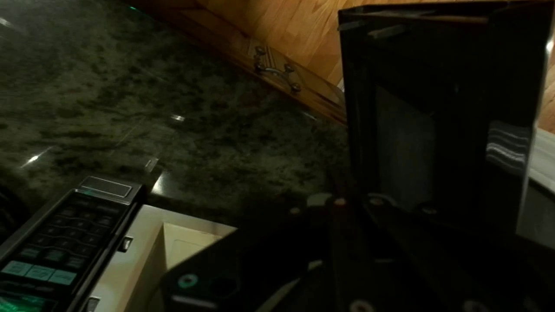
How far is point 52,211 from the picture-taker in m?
0.387

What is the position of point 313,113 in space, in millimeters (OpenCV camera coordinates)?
(51, -66, 482)

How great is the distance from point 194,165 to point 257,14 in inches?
37.14

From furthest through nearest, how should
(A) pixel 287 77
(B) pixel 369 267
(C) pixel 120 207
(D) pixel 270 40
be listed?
1. (D) pixel 270 40
2. (A) pixel 287 77
3. (C) pixel 120 207
4. (B) pixel 369 267

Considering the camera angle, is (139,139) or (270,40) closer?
(139,139)

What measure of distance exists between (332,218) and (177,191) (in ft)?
1.491

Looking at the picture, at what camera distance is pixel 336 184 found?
146 mm

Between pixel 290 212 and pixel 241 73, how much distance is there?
365 mm

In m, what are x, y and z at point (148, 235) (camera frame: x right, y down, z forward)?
(-0.187, 0.112, 0.454)

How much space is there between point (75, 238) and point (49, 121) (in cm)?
20.2

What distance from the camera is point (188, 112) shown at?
46.8cm

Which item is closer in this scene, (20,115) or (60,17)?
(60,17)

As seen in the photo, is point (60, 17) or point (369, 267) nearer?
point (369, 267)

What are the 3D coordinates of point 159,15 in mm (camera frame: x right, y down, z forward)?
(-157, -186, 417)

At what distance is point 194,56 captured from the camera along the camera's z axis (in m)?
0.436

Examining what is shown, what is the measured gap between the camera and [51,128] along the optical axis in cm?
46.8

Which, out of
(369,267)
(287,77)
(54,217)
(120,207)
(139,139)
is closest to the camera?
(369,267)

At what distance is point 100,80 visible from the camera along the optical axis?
1.451 ft

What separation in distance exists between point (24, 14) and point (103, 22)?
9.5cm

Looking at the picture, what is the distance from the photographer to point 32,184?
1.663ft

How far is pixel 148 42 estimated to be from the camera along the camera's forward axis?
0.424 meters

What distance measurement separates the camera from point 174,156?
49.8cm

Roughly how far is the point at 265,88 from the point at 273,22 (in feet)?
3.019
